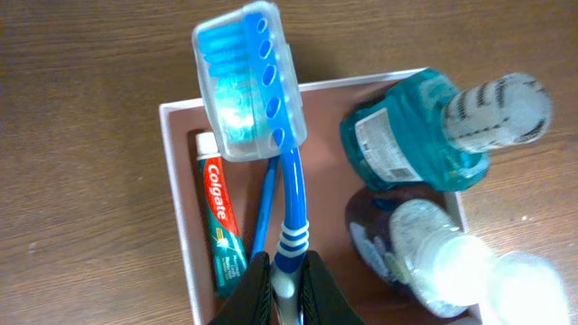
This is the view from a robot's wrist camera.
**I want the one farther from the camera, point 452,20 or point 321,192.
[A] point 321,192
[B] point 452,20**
[B] point 452,20

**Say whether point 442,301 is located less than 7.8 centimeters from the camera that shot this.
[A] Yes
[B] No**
[B] No

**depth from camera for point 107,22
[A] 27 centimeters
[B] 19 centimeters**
[A] 27 centimeters

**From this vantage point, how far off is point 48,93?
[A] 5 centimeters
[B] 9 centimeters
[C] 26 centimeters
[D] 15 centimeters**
[C] 26 centimeters

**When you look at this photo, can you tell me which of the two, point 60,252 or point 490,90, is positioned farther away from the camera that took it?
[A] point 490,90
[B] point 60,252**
[B] point 60,252

